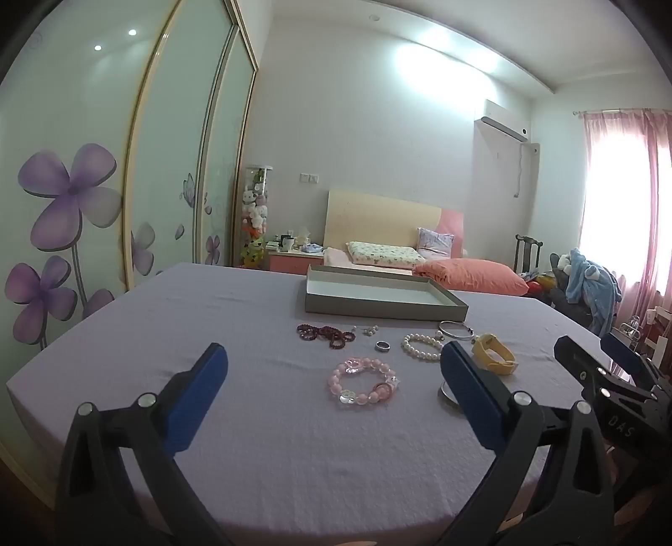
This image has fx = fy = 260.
Looking at this photo, what's the depth of pixel (210, 228) (metres)? A rough figure will do. Digits only.
1.7
Judging from the image, how far is pixel (416, 258) from pixel (225, 307) (metres)? A rough figure will do. Digits only.
2.0
Next: depth of pixel (416, 258) minus depth of pixel (225, 307). (in metres) A rough figure will do. Digits only.
1.7
